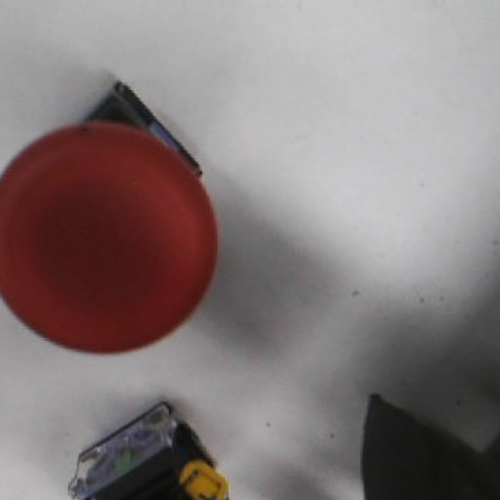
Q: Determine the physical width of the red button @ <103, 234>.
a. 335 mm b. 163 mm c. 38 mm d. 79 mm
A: c
